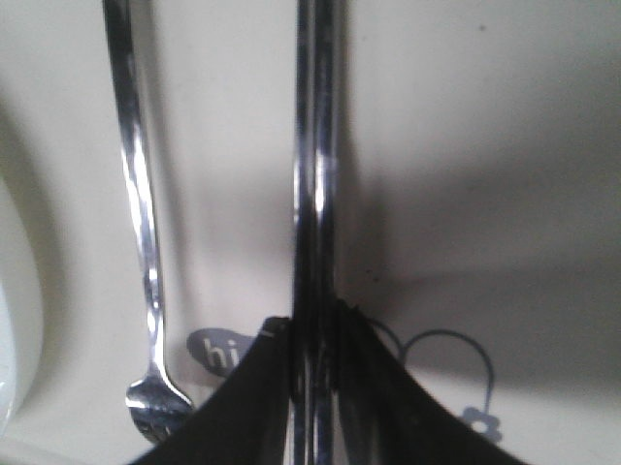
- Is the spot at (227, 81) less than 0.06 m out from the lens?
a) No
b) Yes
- a) No
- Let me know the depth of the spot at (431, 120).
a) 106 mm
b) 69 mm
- a) 106 mm
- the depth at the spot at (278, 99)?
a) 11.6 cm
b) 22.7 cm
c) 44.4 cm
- a) 11.6 cm
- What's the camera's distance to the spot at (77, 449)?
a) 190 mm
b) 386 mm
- a) 190 mm
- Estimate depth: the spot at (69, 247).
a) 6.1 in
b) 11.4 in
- a) 6.1 in
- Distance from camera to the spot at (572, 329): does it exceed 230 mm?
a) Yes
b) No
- b) No
